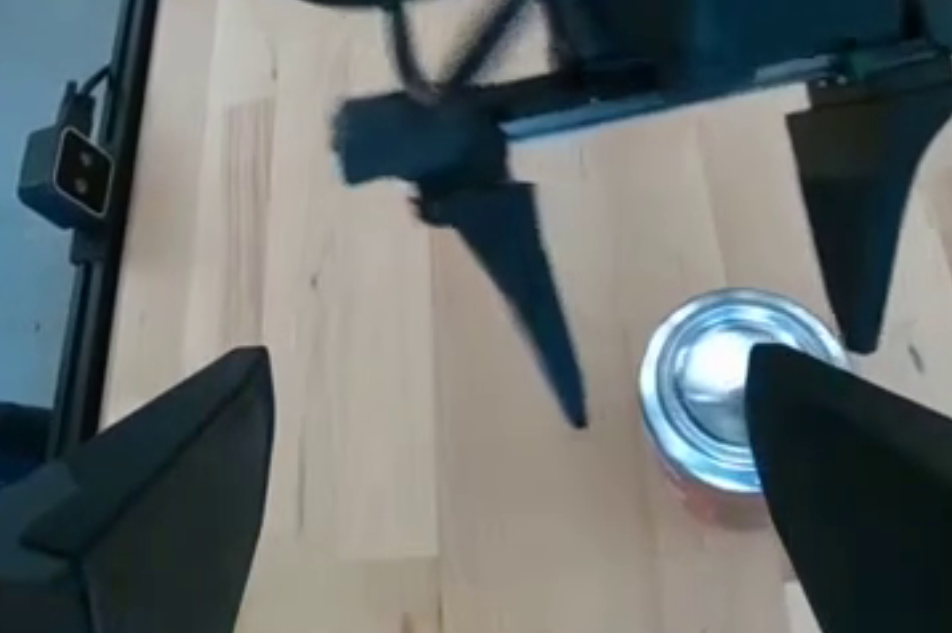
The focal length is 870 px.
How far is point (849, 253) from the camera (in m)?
0.246
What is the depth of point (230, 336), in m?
0.463
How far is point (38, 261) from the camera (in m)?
1.581
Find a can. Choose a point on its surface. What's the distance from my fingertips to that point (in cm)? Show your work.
Where the fingertips would meet: pixel (513, 392), depth ≈ 10.9 cm
Can: pixel (692, 371), depth ≈ 27.1 cm
Ahead = object depth − fingertip depth = 27.1 − 10.9 = 16.2 cm
Right of the fingertips ≈ 7.2 cm
Down from the fingertips ≈ 2.1 cm
Distance = √(ahead² + right² + down²) = √(16.2² + 7.2² + 2.1²) = 17.9 cm
